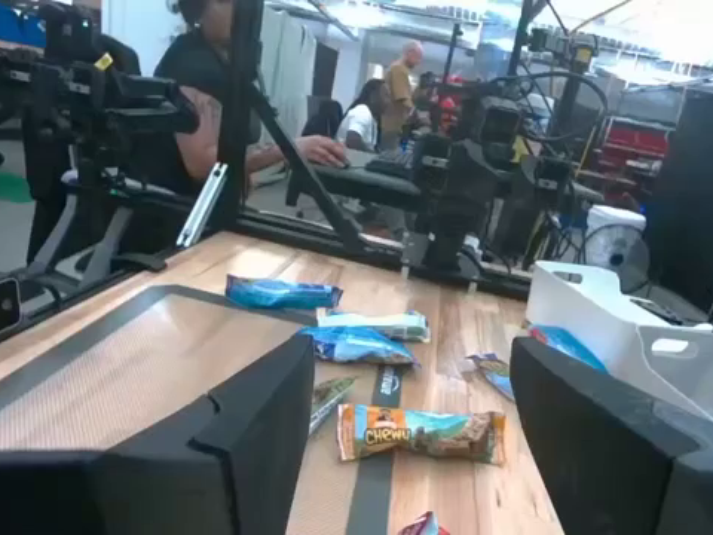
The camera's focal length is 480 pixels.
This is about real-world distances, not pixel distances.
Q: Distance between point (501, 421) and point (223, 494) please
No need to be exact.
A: 37 centimetres
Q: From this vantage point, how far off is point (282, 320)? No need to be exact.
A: 54 centimetres
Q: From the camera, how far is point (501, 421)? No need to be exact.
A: 39 centimetres
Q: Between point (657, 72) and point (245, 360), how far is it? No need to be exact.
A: 458 centimetres
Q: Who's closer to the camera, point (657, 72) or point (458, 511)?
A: point (458, 511)
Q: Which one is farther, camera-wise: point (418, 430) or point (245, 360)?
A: point (245, 360)
